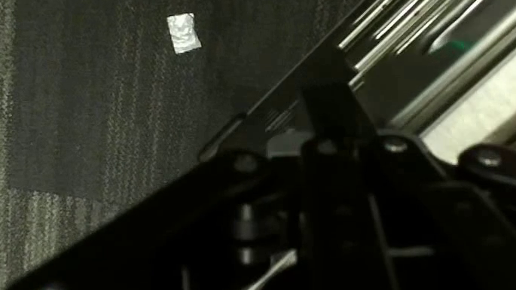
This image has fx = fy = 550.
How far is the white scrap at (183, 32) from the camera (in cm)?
97.0
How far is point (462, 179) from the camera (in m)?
0.126
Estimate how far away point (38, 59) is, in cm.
102.2
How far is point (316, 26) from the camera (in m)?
0.967
